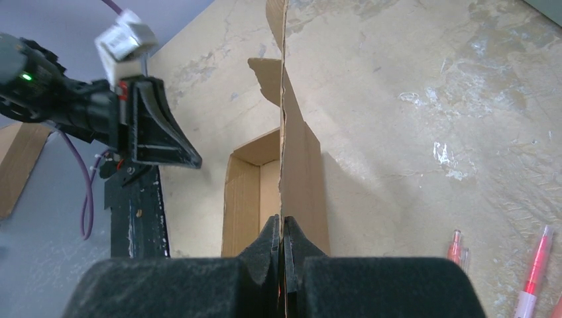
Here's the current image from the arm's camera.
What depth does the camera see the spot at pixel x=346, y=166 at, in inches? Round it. ~13 inches
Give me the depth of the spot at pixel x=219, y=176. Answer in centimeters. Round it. ~42 centimeters
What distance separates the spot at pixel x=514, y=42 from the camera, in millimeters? ~292 millimeters
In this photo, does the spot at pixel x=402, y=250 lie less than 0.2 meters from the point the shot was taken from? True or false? False
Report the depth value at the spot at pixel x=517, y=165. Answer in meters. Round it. ~0.25 meters
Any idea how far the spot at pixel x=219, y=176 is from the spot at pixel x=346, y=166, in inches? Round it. ~7 inches
